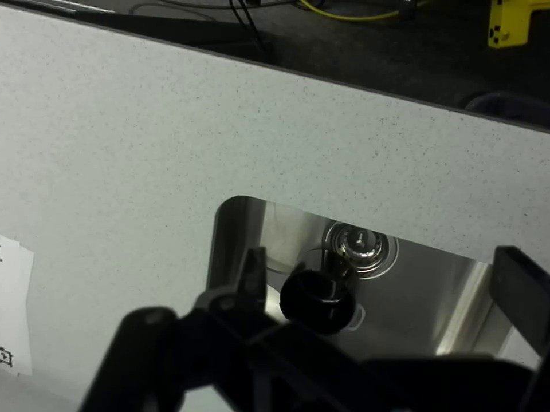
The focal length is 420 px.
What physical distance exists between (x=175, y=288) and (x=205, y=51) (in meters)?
0.322

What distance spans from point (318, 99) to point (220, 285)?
1.068ft

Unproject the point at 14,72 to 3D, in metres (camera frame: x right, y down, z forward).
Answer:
(-0.320, -0.164, 0.535)

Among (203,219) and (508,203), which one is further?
(203,219)

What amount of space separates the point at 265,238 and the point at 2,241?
0.399 m

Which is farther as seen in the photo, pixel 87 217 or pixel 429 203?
pixel 87 217

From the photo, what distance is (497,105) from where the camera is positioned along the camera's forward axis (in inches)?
45.06

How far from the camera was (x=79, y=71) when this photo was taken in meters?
0.509

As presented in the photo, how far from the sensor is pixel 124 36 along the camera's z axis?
18.78 inches

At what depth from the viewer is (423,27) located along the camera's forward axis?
1.129 meters

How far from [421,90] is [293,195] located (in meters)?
0.861

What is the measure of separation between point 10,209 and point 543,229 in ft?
2.273

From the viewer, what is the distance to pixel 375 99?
0.428 meters

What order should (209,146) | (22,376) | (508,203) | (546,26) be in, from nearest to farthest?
1. (508,203)
2. (209,146)
3. (22,376)
4. (546,26)

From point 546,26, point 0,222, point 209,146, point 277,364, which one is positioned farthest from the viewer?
point 546,26

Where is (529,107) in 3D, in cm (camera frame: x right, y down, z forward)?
(69.7, -27.0, 112.3)

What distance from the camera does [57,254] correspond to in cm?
63.7

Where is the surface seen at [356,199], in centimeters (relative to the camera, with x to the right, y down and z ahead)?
(9.2, -0.8, 47.4)

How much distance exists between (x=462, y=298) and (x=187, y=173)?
1.475 ft

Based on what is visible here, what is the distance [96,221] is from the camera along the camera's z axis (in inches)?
23.28

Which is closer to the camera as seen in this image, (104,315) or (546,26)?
(104,315)

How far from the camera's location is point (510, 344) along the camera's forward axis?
489 mm

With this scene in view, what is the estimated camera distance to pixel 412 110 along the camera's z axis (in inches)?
16.63
